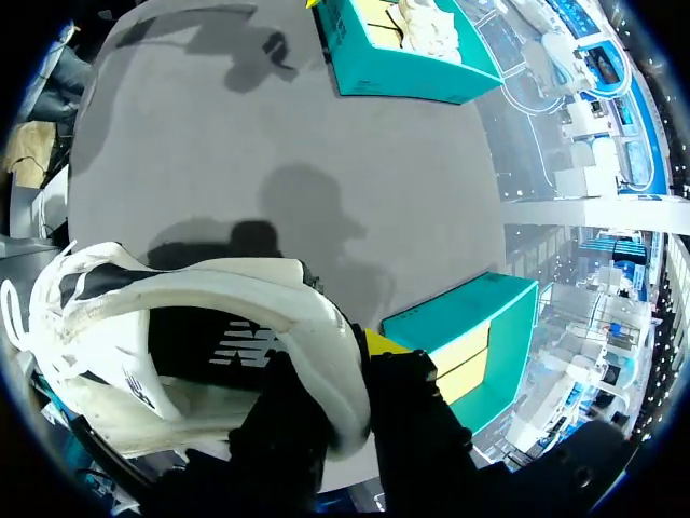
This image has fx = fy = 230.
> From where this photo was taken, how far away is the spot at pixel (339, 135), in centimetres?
34
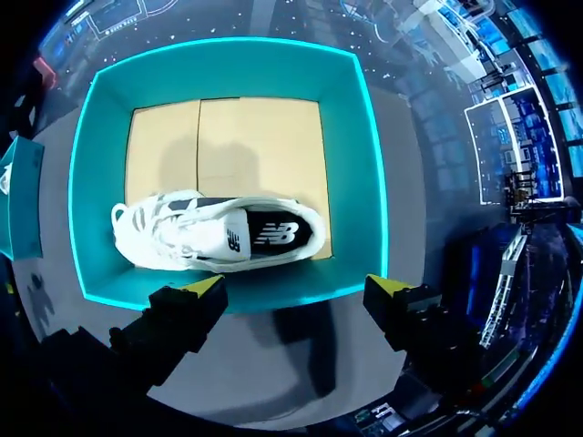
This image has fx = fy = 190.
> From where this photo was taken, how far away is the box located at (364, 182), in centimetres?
22
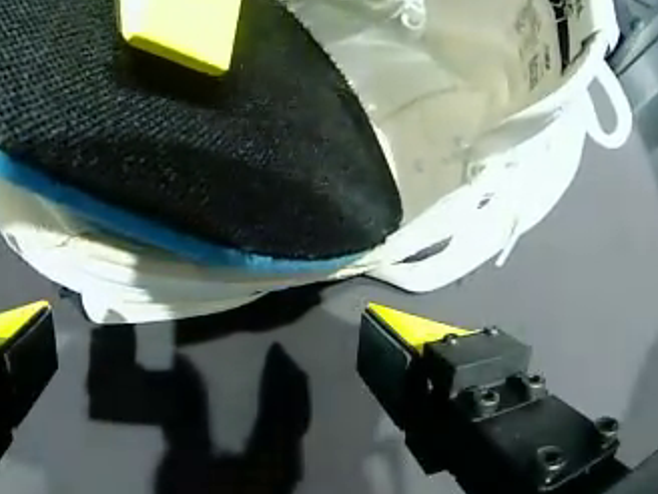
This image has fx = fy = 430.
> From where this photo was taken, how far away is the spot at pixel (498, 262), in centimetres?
21
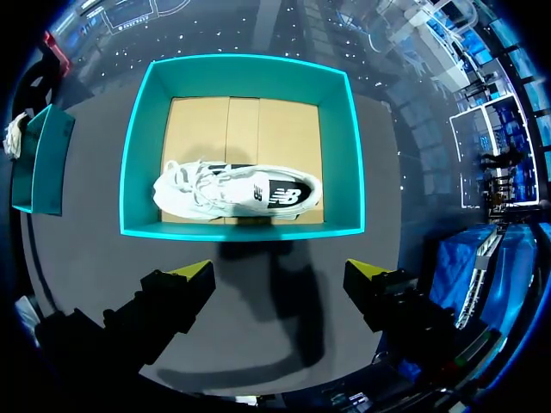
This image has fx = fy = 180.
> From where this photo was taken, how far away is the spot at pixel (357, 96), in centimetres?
45
